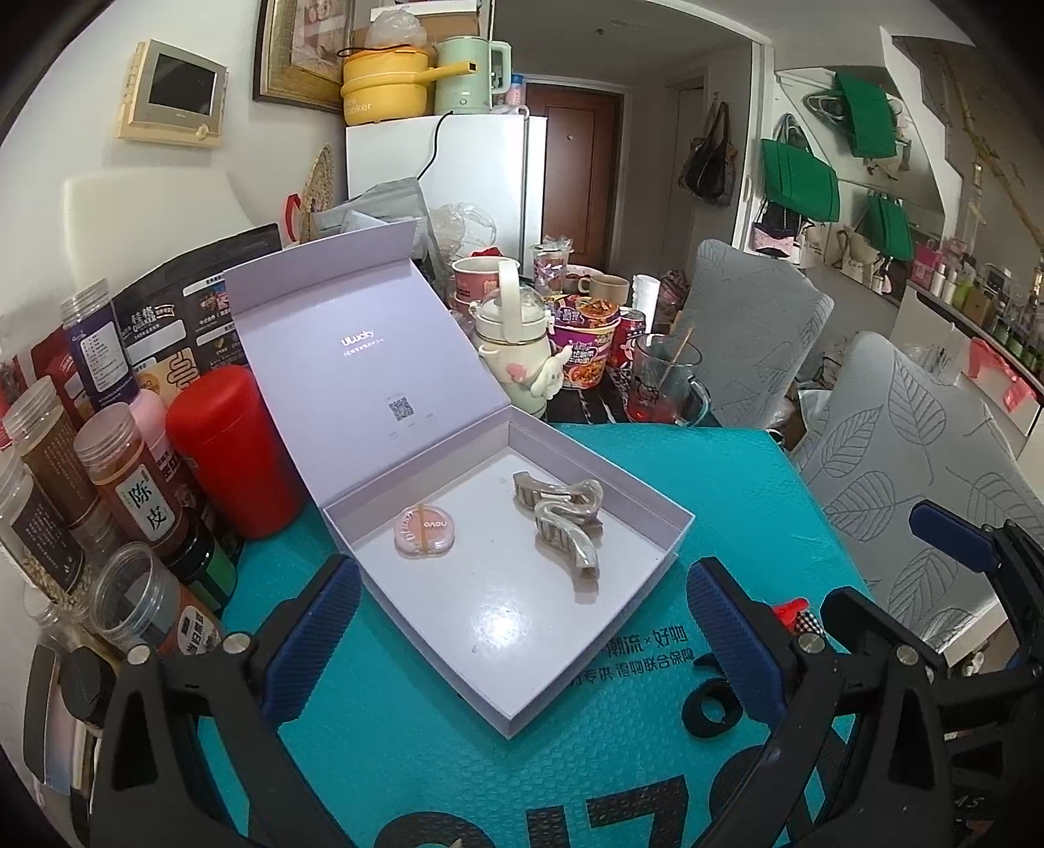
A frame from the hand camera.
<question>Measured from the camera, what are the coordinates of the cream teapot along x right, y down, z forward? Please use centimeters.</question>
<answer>(-0.4, -10.1, 41.6)</answer>
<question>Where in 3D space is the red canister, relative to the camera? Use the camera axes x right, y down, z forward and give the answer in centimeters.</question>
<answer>(-23.9, 0.7, 27.5)</answer>
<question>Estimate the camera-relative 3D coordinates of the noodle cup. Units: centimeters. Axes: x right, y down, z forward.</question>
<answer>(8.5, -13.5, 51.0)</answer>
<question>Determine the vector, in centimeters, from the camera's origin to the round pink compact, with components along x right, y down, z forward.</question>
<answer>(-8.5, 7.2, 34.5)</answer>
